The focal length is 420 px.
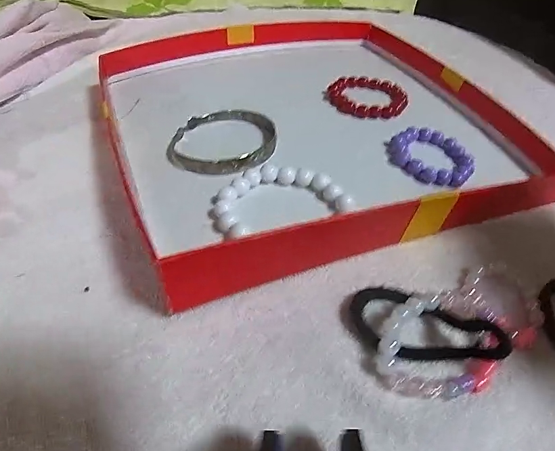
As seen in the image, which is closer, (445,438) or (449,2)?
(445,438)

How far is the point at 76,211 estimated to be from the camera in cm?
21.5

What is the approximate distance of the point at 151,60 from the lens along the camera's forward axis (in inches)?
13.32

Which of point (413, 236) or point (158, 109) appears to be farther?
point (158, 109)

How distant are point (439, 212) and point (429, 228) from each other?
0.035 ft

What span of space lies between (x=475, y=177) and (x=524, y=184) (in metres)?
0.041

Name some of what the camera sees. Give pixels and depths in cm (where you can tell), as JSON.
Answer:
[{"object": "silver bangle", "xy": [222, 147]}, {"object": "red tray", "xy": [279, 268], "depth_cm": 17.4}, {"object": "red bead bracelet", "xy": [367, 95]}, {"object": "pale bead bracelet", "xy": [414, 372]}, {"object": "black hair tie", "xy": [432, 332]}]

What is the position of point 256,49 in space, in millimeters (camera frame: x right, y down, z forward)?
(-22, -168, 368)

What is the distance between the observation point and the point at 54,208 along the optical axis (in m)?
0.217

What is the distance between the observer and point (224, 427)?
5.17 inches

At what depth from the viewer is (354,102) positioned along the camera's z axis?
297 mm

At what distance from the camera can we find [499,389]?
0.144 metres

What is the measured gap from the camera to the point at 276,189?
0.218 m

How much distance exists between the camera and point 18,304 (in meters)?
0.166

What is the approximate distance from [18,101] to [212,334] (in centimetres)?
37.8

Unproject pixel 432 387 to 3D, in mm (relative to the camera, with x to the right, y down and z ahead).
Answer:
(61, 61, 144)

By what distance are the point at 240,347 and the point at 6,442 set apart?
0.103 m

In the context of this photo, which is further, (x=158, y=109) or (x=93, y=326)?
(x=158, y=109)
